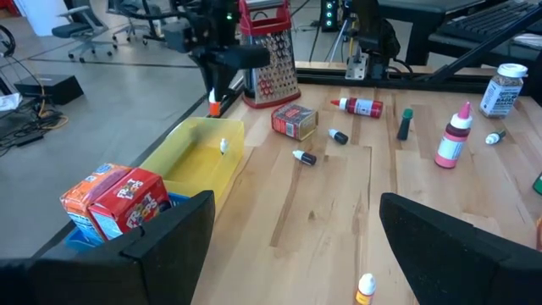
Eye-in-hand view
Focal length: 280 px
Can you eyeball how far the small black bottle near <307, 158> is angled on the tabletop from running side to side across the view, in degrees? 37
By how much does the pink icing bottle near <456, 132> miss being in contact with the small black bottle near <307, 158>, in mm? 178
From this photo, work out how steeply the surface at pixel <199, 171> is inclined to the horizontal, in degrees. 0
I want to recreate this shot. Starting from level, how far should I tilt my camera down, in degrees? 42
